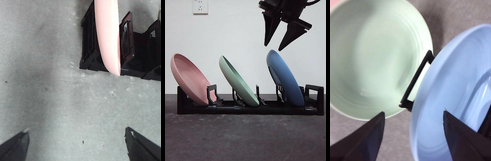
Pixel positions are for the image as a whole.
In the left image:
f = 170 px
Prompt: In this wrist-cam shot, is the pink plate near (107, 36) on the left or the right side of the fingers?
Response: That's right.

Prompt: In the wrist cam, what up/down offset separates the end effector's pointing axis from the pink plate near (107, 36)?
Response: Moving 6 cm up aligns it.

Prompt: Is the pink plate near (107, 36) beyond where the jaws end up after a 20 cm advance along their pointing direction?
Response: No.

